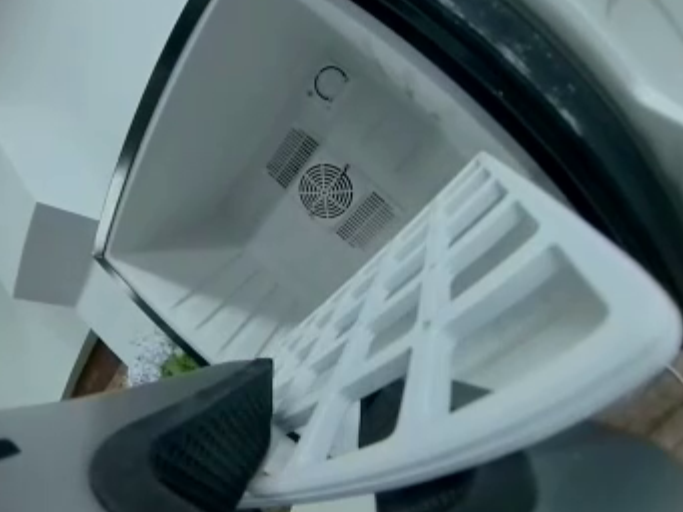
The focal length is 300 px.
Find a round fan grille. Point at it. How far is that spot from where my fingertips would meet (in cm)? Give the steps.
Where the fingertips would meet: pixel (292, 365), depth ≈ 10.7 cm
Round fan grille: pixel (329, 193), depth ≈ 42.7 cm
Forward = object depth - fingertip depth = 42.7 - 10.7 = 32.0 cm
Right of the fingertips ≈ 3.3 cm
Down from the fingertips ≈ -9.6 cm
Straight-line distance = √(forward² + right² + down²) = √(32.0² + 3.3² + (-9.6)²) = 33.6 cm
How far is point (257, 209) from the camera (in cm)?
47.2
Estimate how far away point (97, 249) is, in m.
0.33
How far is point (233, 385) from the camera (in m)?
0.09
